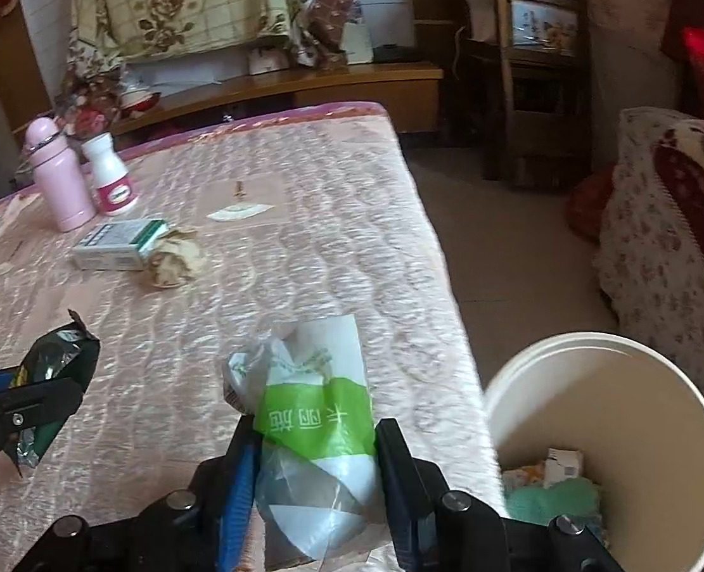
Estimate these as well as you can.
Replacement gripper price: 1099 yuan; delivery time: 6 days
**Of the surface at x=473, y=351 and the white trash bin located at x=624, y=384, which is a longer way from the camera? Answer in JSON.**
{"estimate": "surface at x=473, y=351"}

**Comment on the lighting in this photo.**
The lighting is uneven, with the covered table fairly bright and the background on the right quite dim.

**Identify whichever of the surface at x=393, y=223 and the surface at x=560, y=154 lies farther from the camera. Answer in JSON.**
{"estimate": "surface at x=560, y=154"}

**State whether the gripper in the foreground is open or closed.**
Closed around a wrapper

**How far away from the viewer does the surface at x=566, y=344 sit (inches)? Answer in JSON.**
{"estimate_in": 13}

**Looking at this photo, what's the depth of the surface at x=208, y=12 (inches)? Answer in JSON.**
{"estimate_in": 47}

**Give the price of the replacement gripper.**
1099 yuan

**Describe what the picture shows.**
A black gripper holds a plastic wrapper over a table with a quilted cover, with bottles and other small items on it and a round bin beside it.

